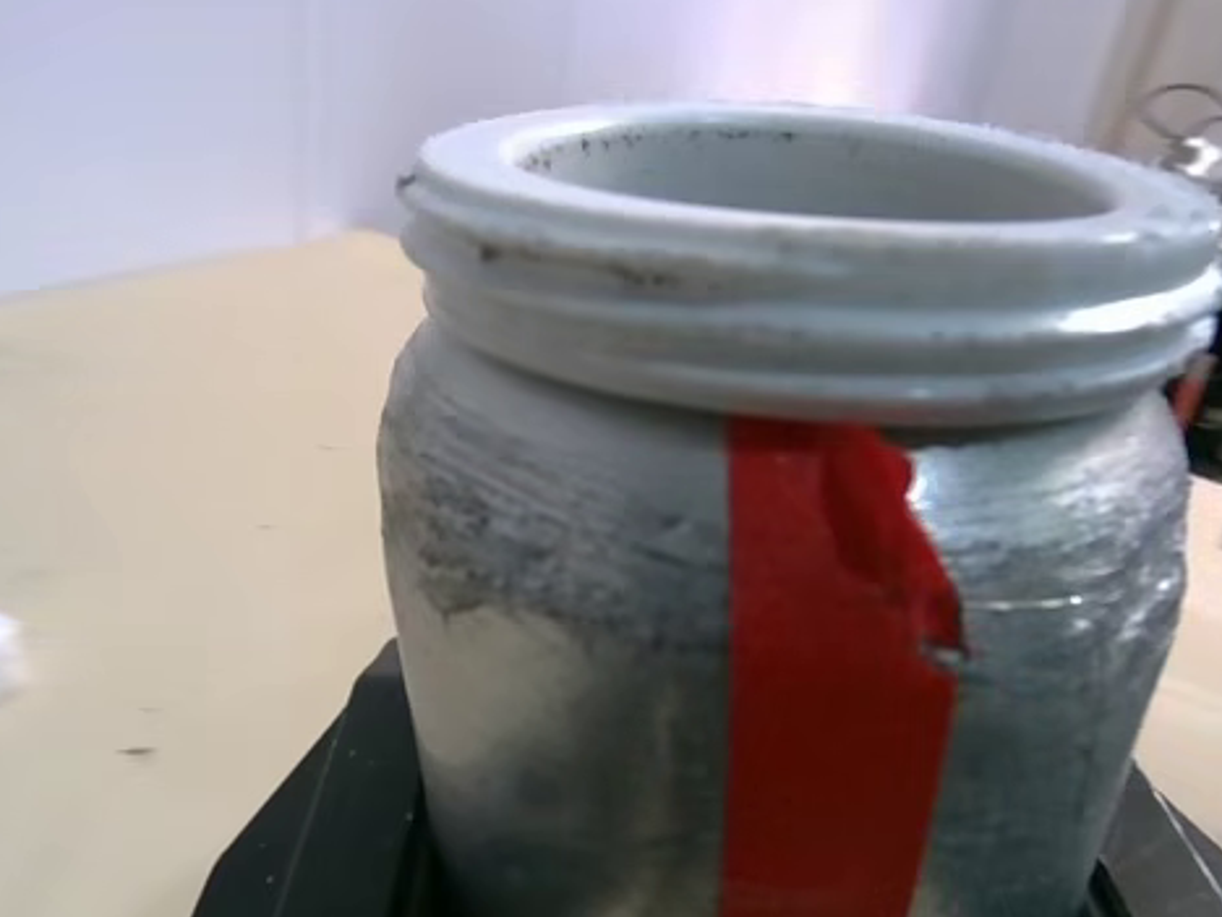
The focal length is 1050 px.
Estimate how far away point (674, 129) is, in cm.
7.0
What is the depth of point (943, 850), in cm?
5.6
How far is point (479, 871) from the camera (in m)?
0.063
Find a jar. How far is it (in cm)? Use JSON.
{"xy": [654, 612], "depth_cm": 5.4}
